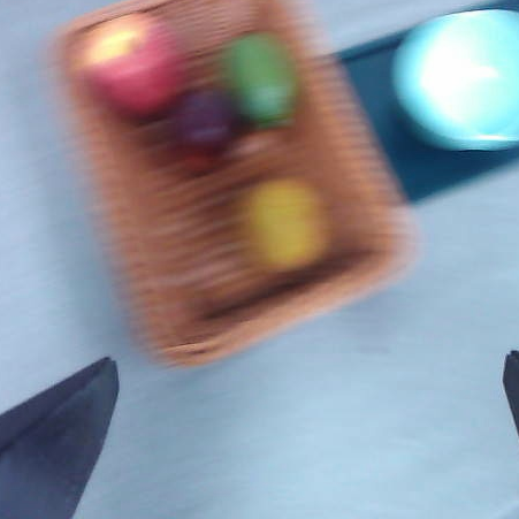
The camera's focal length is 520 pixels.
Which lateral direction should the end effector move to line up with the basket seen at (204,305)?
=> left
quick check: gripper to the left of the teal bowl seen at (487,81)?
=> Yes
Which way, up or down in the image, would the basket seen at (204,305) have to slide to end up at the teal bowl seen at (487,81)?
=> up
